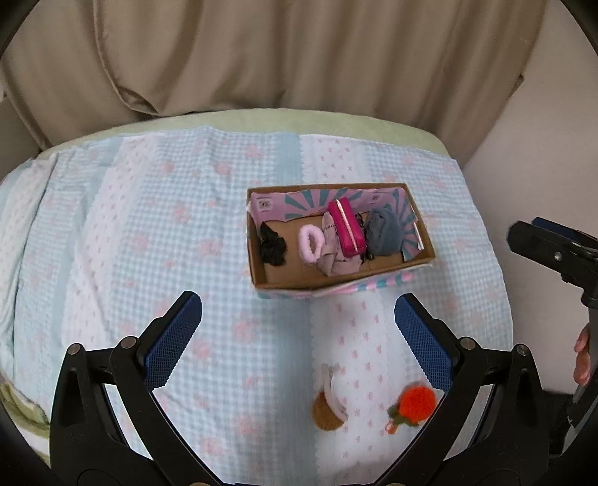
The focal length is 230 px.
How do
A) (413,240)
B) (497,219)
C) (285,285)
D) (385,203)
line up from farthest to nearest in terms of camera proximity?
(497,219) > (385,203) > (413,240) > (285,285)

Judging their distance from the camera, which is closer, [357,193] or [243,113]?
[357,193]

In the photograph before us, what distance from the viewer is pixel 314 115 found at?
64.4cm

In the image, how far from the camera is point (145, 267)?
0.391m

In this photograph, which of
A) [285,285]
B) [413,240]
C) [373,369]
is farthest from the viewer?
[413,240]

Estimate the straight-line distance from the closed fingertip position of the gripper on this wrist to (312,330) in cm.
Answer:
29.1

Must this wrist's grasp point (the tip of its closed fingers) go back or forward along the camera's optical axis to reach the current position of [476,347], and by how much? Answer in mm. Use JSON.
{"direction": "back", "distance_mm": 72}

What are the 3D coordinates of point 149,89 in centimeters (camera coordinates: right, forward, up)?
(-43.9, 47.2, 41.4)

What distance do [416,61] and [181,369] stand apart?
1008 millimetres

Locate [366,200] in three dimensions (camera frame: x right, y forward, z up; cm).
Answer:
(13.3, 43.8, 5.8)

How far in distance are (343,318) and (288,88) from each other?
682 mm

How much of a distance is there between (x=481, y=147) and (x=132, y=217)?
1151mm

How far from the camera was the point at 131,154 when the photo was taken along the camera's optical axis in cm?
51.1

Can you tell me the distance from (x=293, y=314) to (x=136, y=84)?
2.419ft

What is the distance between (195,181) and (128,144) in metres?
0.325

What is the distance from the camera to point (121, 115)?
54.6 centimetres

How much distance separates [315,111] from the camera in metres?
0.661

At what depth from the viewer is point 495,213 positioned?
607 millimetres

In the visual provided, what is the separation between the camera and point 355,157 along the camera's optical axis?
56.8 cm

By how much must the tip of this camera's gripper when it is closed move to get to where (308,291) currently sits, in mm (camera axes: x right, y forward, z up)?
(13, 196, -53)

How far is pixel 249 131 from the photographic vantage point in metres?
0.578

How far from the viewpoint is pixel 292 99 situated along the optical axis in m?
0.668

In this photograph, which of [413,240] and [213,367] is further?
[413,240]

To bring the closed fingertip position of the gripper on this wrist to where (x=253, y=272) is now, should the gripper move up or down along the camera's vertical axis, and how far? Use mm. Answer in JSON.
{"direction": "down", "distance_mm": 26}

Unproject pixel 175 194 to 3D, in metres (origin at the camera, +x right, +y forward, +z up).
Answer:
(-0.283, 0.470, 0.082)

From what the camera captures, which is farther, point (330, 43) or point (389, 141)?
point (389, 141)
